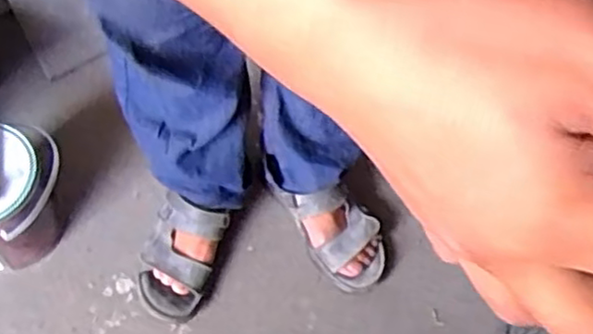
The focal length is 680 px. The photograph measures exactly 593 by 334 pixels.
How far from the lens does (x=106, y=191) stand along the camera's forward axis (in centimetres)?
104.6

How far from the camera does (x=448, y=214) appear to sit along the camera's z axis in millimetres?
196

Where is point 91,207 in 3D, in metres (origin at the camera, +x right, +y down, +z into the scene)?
(-0.314, 0.063, 1.015)

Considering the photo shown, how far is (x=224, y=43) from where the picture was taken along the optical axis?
765 mm

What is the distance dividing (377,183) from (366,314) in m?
0.22

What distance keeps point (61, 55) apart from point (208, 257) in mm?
435

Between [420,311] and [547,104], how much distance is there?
0.84m

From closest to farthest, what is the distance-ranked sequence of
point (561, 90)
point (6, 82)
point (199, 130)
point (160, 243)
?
point (561, 90) → point (199, 130) → point (160, 243) → point (6, 82)

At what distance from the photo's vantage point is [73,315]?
3.030 feet

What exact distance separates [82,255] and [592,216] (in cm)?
87.1

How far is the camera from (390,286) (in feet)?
3.24

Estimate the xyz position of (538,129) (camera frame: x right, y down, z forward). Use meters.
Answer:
(0.058, -0.009, 0.168)

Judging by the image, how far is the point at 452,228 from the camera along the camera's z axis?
0.655ft

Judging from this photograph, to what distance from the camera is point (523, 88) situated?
0.17 meters

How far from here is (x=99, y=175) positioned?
1.08 m

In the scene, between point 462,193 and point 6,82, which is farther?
point 6,82

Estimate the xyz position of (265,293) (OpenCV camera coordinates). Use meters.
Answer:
(-0.045, 0.179, 0.962)

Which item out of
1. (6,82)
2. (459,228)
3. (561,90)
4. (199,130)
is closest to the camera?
(561,90)

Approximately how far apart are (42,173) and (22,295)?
0.650 ft

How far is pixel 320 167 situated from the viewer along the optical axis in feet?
2.95

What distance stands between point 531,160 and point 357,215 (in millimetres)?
801

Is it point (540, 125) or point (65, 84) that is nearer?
point (540, 125)

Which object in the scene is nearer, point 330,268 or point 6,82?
point 330,268
